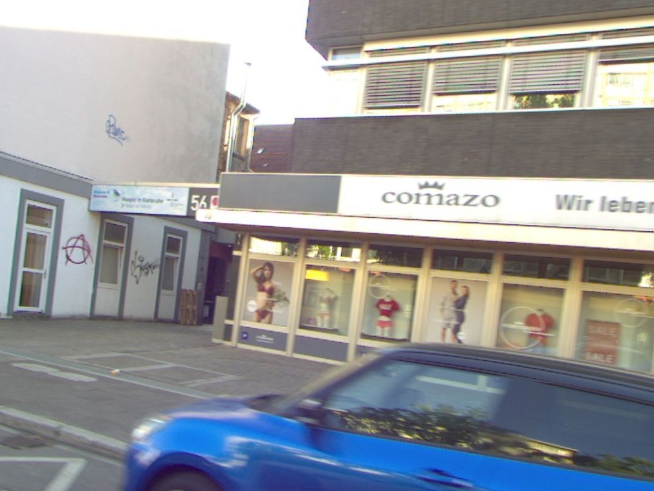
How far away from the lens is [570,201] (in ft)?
37.7

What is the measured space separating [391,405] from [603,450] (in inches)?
69.4

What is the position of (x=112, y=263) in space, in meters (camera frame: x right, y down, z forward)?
(-6.64, 0.52, 19.23)

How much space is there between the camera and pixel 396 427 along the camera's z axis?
170 inches

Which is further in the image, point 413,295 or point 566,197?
point 413,295

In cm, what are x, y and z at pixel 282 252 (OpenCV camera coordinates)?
(-119, 19, 1685)

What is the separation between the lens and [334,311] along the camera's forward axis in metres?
14.9

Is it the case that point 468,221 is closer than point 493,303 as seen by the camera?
Yes

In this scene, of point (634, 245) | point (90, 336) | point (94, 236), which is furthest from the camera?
point (94, 236)

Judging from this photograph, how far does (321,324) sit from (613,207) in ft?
21.4

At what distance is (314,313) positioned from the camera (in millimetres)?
15152

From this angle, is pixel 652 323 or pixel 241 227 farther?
pixel 241 227

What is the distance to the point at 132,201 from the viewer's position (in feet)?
56.3

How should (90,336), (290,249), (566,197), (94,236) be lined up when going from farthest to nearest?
(94,236) → (290,249) → (90,336) → (566,197)

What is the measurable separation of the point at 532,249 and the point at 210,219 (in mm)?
6658

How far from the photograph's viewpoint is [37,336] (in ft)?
43.2

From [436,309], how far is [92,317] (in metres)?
10.3

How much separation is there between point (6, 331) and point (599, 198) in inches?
477

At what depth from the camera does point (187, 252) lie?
2227 centimetres

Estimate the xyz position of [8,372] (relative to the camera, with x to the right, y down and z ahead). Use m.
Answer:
(-4.74, 1.80, 8.97)

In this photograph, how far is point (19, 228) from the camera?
15.7m

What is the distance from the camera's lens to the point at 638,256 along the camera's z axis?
1179cm

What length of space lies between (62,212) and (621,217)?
1337cm
